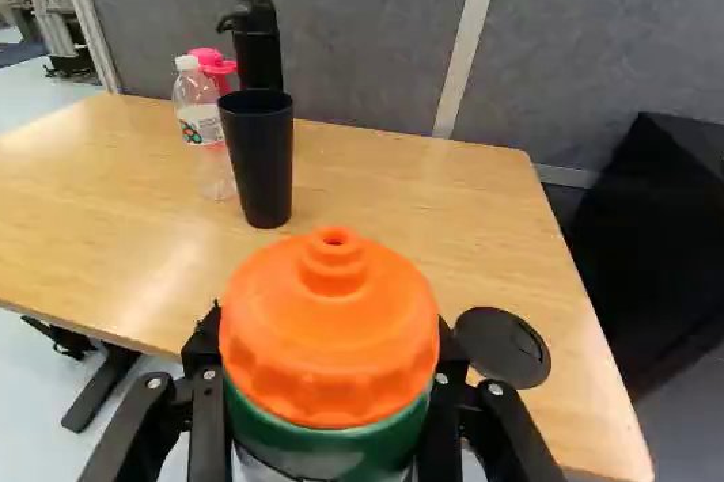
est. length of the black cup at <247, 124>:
17.8 cm
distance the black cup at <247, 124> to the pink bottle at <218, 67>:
26.1 cm
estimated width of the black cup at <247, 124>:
7.2 cm
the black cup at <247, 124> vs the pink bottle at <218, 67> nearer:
the black cup
